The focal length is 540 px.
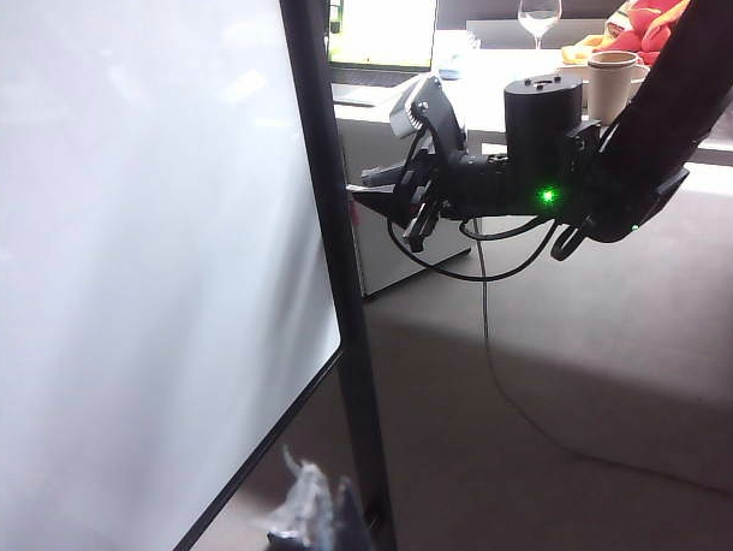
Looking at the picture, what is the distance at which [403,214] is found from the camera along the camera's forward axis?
516mm

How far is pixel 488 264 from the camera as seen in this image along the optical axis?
6.365 feet

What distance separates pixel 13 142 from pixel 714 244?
2.111 metres

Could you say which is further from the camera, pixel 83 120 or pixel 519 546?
pixel 519 546

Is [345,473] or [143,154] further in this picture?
[345,473]

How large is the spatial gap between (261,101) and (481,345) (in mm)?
1266

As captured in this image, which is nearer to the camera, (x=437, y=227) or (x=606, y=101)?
(x=606, y=101)

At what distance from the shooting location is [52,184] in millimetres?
303

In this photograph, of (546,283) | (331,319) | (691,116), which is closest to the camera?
(691,116)

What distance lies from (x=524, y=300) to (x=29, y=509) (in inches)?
62.33

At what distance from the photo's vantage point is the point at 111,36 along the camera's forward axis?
32.0 cm

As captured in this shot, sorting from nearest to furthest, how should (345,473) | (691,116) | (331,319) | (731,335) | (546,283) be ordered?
(691,116), (331,319), (345,473), (731,335), (546,283)

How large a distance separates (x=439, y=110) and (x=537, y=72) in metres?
0.829

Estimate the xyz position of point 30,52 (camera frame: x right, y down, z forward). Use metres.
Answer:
(-0.170, -0.113, 0.282)

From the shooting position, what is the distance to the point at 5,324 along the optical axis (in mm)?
293

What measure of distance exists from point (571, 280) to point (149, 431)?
163.6cm

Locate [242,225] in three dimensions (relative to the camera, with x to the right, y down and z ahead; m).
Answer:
(-0.101, -0.040, 0.446)

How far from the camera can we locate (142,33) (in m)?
0.338

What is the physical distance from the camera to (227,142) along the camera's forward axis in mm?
416

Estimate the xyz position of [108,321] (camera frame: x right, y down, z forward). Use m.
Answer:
(-0.162, 0.029, 0.349)

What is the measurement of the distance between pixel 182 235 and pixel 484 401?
1161 mm

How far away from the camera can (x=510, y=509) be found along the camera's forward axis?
1.150 metres

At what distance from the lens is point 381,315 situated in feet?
5.779
